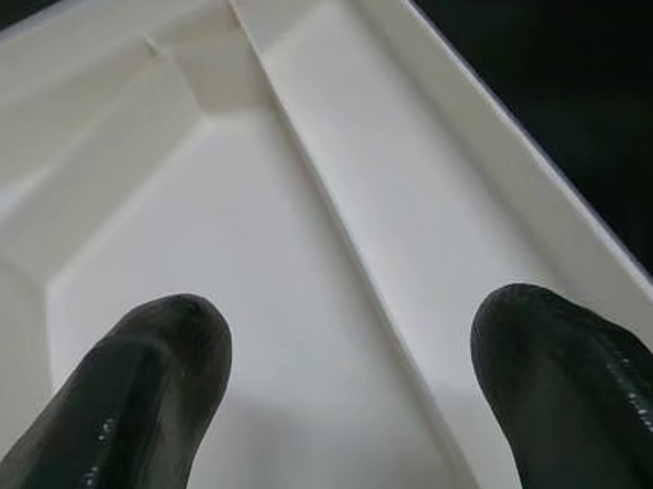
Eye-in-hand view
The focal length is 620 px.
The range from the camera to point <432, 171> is 16.6 cm.
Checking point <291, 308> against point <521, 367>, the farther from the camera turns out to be point <291, 308>.
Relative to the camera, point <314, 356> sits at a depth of 14.4 cm.
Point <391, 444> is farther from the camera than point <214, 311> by 2.4 cm.
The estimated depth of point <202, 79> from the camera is 21.8 cm.
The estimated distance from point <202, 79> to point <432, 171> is 9.6 cm.
